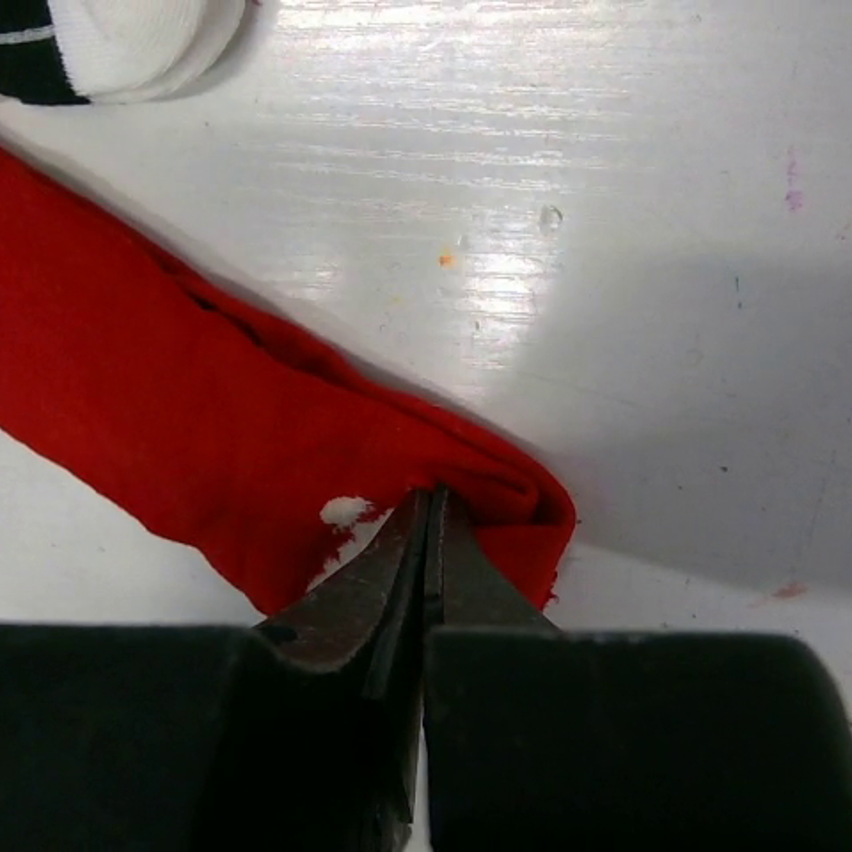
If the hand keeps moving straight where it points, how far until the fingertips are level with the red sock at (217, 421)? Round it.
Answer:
2 cm
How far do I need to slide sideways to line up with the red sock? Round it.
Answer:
left by 5 cm
